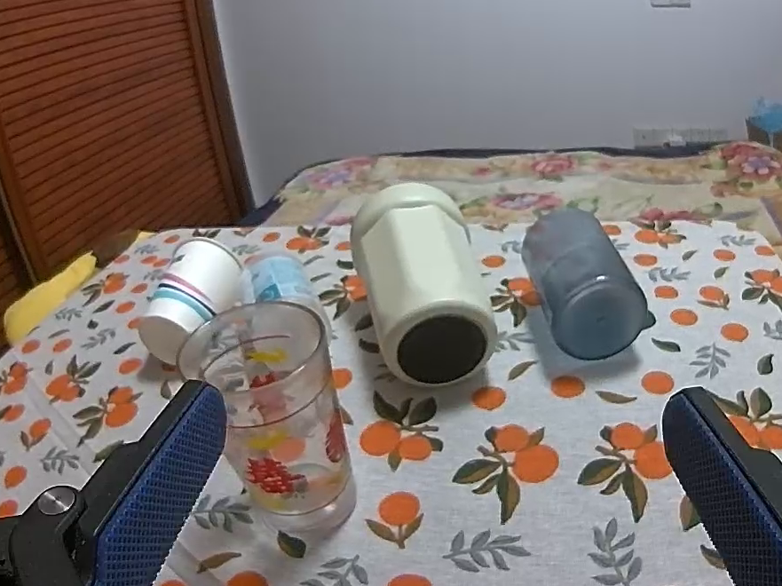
[request] Depth reading at the light blue plastic cup at (276, 279)?
(a) 804 mm (b) 537 mm (c) 1203 mm (d) 359 mm
[reply] d
[request] Would you say the striped paper cup at (192, 288) or the grey-blue cup at (584, 296) is farther from the camera?
(a) the grey-blue cup (b) the striped paper cup
[reply] b
[request] For my lab report, what is the width of the cream hexagonal cup at (422, 292)?
(a) 72 mm (b) 34 mm
[reply] a
[request] From this photo, how wide is the grey-blue cup at (584, 296)?
(a) 38 mm (b) 60 mm (c) 24 mm
[reply] b
[request] Now determine: the cream hexagonal cup at (422, 292) or the floral bed cover, which is farther from the camera?
(a) the cream hexagonal cup (b) the floral bed cover
[reply] b
[request] how far apart the striped paper cup at (192, 288) and the cream hexagonal cup at (422, 292)
(a) 182 mm (b) 42 mm (c) 111 mm (d) 68 mm
[reply] a
